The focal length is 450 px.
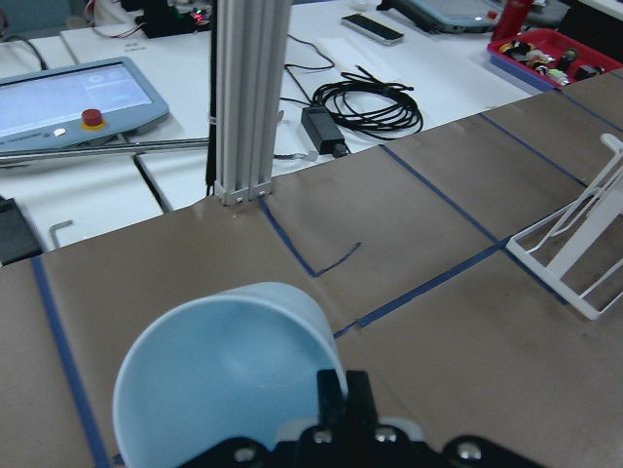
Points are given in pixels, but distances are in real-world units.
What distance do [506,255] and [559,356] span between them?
14.1cm

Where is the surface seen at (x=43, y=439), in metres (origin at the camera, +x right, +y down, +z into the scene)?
(-0.212, 0.159, 0.351)

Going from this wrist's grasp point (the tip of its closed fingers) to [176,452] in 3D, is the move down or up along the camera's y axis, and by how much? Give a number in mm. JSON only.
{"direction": "down", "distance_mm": 23}

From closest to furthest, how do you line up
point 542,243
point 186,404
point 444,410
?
1. point 186,404
2. point 444,410
3. point 542,243

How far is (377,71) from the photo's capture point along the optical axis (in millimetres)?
1042

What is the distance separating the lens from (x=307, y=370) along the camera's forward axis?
0.702 ft

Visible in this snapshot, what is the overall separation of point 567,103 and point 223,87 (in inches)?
29.80

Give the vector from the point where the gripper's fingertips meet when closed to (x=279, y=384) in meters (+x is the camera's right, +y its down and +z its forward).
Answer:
(-0.028, 0.012, 0.052)

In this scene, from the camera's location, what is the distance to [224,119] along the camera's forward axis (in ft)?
1.544

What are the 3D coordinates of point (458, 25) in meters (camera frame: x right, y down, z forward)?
(0.398, -0.577, 1.239)

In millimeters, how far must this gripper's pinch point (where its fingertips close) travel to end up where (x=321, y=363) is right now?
53

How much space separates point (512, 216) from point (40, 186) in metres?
0.667

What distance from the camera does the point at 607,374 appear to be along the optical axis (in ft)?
1.543

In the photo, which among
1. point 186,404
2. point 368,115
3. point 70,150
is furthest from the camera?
point 368,115

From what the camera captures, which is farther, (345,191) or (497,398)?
(345,191)

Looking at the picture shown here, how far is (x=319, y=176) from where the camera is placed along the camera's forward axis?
627 millimetres

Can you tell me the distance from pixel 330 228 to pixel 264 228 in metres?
0.082

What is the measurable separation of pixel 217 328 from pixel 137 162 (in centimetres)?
58.5

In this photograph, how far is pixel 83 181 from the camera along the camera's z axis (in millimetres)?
661

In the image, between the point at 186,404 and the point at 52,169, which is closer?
the point at 186,404

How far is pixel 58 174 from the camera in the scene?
26.17 inches

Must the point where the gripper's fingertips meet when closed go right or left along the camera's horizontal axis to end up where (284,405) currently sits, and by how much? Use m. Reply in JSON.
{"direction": "left", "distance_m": 0.026}

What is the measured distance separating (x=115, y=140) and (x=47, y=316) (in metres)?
0.380

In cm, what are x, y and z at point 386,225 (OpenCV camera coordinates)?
(9.4, -1.3, 58.0)

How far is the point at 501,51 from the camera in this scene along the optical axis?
1151 mm

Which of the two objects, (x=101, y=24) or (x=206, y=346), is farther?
(x=101, y=24)

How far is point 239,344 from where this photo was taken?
21.1 centimetres
